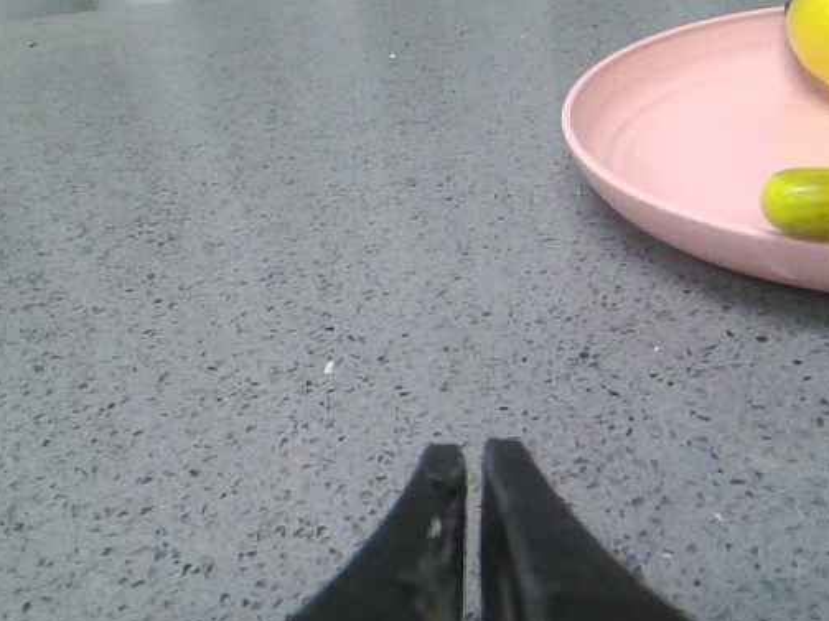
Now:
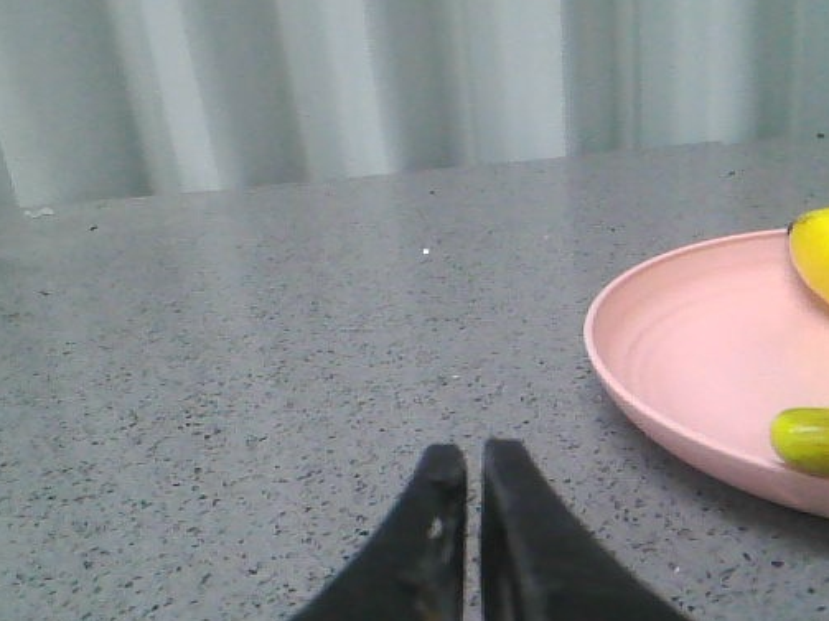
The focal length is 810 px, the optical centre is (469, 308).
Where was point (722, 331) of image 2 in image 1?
[711, 119]
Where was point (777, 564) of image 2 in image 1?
[761, 339]
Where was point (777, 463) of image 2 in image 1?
[767, 231]
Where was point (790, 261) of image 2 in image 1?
[786, 41]
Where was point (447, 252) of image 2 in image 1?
[415, 56]
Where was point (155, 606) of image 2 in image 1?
[111, 404]
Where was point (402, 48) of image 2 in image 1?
out of view
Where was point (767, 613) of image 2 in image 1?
[750, 385]
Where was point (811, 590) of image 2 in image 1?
[797, 361]
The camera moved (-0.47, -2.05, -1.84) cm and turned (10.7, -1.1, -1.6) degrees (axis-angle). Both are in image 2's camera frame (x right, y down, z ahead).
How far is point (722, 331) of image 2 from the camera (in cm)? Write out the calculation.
In image 1: (711, 119)
Lens distortion: small
Without the rotation = (711, 119) rotated by (-10.7, 1.1, 1.6) degrees = (725, 280)
Parallax in y = 280 − 331 = -51 px
Pixels from centre = 280 − 308 = -28 px
Depth = (focal length × move down − pixels from centre × move ahead) ÷ parallax = (810 × (-2.05) − (-28) × (-1.84)) ÷ (-51) = (-1660.5 − 51.52) ÷ (-51) = -1712.02 ÷ (-51) = 33.6 cm
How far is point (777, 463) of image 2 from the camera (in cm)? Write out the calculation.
In image 1: (767, 231)
Lens distortion: small
Without the rotation = (767, 231) rotated by (-10.7, 1.1, 1.6) degrees = (785, 391)
Parallax in y = 391 − 463 = -72 px
Pixels from centre = 391 − 308 = 83 px
Depth = (focal length × move down − pixels from centre × move ahead) ÷ parallax = (810 × (-2.05) − 83 × (-1.84)) ÷ (-72) = (-1660.5 − (-152.72)) ÷ (-72) = -1507.78 ÷ (-72) = 20.9 cm
